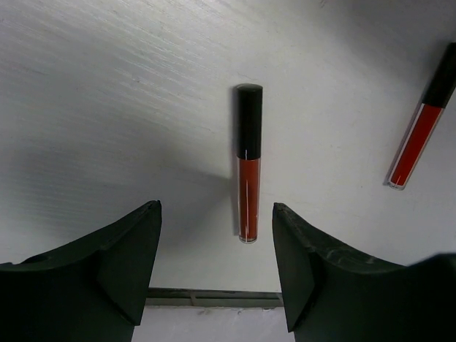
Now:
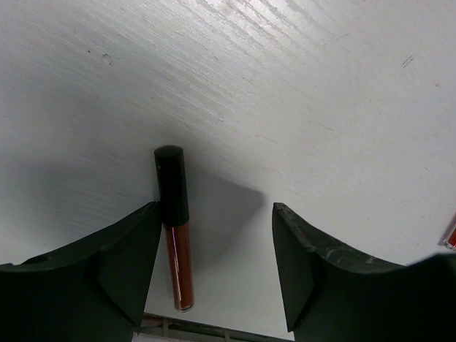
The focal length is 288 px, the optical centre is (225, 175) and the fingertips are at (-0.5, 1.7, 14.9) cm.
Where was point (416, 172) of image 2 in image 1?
[351, 116]
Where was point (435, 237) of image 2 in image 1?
[379, 178]
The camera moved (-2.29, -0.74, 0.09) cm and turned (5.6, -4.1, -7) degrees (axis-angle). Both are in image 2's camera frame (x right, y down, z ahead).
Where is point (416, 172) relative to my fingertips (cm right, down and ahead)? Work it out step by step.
Same point in image 1: (351, 116)
Lens distortion: small
Corrected for the turn = (351, 116) rotated by (-5.6, 4.1, 7) degrees = (379, 161)
Disparity in x = 379 - 416 = -37 px
Pixels from centre = 379 - 225 = 154 px
Depth = (focal length * move right - pixels from centre * move ahead) / disparity = (288 * (-2.29) - 154 * 0.09) / (-37) = (-659.52 - 13.86) / (-37) = -673.38 / (-37) = 18.2 cm
Right of the camera ~ 12.3 cm
Down from the camera ~ -0.2 cm
From the fingertips = (right, down, depth) - fingertips = (12.3, -0.2, 18.2) - (-0.5, 1.7, 14.9) = (12.8, -1.9, 3.3) cm
Is that point where the fingertips would close? no
